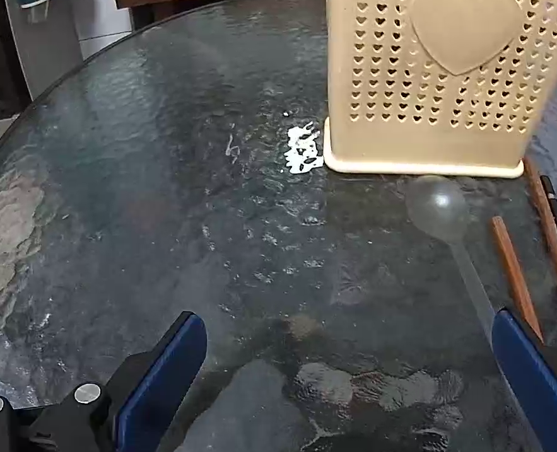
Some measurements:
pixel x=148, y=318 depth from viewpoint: 17.4 cm
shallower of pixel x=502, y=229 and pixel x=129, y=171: pixel x=502, y=229
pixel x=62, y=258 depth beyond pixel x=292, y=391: 5.6 cm
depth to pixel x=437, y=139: 20.5 cm
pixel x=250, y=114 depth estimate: 28.6 cm
